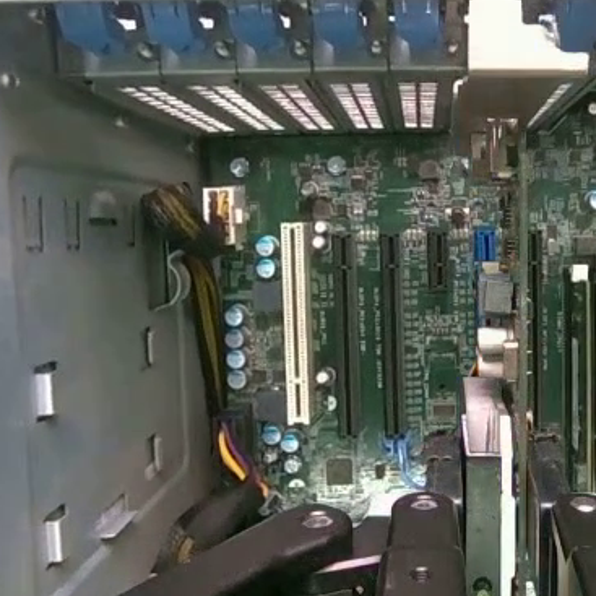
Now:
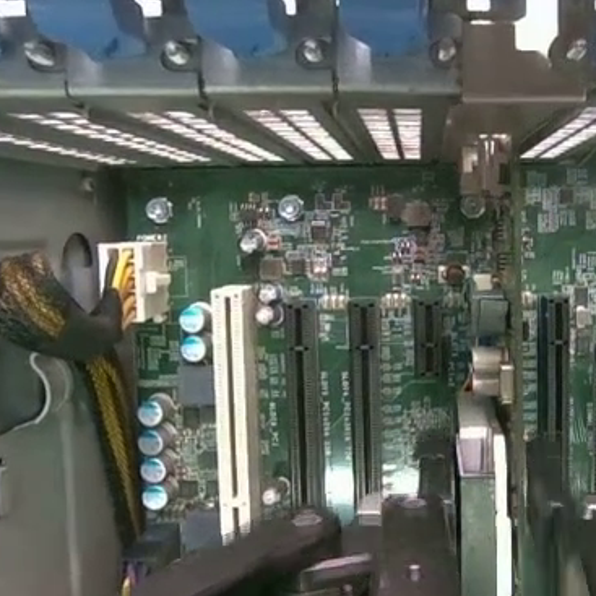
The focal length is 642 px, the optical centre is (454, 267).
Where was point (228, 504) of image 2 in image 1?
[292, 381]
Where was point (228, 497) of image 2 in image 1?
[292, 377]
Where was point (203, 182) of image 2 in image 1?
[271, 147]
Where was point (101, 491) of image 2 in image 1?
[198, 373]
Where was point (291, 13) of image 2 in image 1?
[364, 25]
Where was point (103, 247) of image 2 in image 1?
[205, 190]
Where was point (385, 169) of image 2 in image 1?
[405, 137]
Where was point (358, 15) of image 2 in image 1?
[405, 26]
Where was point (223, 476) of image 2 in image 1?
[288, 362]
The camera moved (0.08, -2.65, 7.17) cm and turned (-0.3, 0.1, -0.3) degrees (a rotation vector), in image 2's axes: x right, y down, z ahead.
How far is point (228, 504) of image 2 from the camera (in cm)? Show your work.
Match in image 1: (292, 381)
Lens distortion: small
With the camera's turn undone = (292, 381) rotated by (0.3, -0.1, 0.3) degrees = (290, 377)
Disparity in y = 377 − 504 = -127 px
Pixels from centre = 377 − 267 = 110 px
Depth = (focal length × move down − pixels from centre × move ahead) / disparity = (642 × (-2.65) − 110 × 7.17) / (-127) = (-1701.3 − 788.7) / (-127) = -2490 / (-127) = 19.6 cm
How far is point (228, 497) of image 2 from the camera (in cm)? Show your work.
Match in image 1: (292, 377)
Lens distortion: small
With the camera's turn undone = (292, 377) rotated by (0.3, -0.1, 0.3) degrees = (290, 373)
Disparity in y = 373 − 497 = -124 px
Pixels from centre = 373 − 267 = 106 px
Depth = (focal length × move down − pixels from centre × move ahead) / disparity = (642 × (-2.65) − 106 × 7.17) / (-124) = (-1701.3 − 760.02) / (-124) = -2461.32 / (-124) = 19.8 cm
